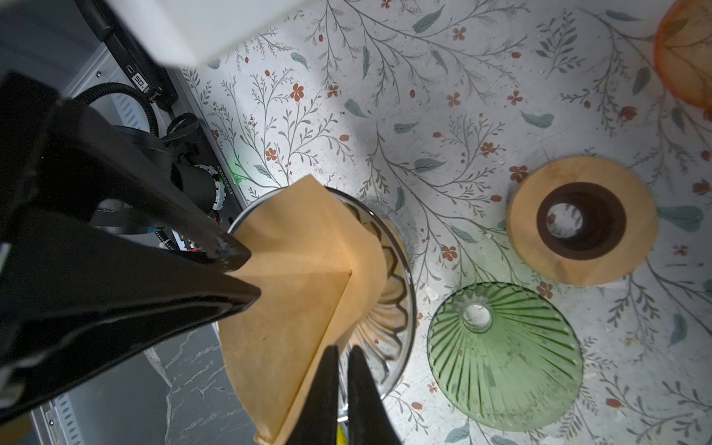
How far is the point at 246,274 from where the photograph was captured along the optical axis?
5.29 inches

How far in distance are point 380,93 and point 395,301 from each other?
23.2 cm

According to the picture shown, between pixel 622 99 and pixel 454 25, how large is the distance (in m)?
0.16

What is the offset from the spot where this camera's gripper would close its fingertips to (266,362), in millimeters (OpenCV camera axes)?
(-37, 17, 30)

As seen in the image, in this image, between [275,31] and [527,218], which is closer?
[527,218]

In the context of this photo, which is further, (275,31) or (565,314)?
(275,31)

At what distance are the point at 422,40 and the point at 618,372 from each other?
344 mm

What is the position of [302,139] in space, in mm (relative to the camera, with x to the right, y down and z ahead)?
(-51, -89, 304)

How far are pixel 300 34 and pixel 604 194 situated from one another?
34.2 centimetres

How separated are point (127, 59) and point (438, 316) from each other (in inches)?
18.44

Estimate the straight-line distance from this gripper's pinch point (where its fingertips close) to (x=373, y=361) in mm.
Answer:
32

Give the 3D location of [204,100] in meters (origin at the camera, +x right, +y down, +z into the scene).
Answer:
(-0.192, -0.151, 0.346)

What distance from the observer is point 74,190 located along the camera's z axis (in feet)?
0.24

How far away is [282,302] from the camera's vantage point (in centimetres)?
13.3

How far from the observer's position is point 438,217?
260 millimetres

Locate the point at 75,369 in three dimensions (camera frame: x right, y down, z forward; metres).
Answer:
(-0.082, 0.044, 0.077)

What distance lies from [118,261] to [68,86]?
60.3 centimetres

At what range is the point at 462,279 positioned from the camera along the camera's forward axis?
0.834 feet

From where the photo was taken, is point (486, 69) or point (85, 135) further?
point (486, 69)

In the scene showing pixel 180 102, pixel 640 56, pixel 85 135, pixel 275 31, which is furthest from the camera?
pixel 180 102

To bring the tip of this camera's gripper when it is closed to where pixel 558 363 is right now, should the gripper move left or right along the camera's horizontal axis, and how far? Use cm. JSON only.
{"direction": "right", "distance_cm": 15.1}

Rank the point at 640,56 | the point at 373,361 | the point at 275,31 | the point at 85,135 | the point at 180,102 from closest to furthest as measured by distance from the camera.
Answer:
1. the point at 85,135
2. the point at 373,361
3. the point at 640,56
4. the point at 275,31
5. the point at 180,102

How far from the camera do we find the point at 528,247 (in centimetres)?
21.5

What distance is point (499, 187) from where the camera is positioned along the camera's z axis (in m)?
0.24

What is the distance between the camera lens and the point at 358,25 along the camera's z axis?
284 mm

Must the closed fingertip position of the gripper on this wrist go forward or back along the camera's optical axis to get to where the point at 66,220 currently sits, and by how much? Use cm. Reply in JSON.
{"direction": "back", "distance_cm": 4.1}

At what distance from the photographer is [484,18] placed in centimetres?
24.8
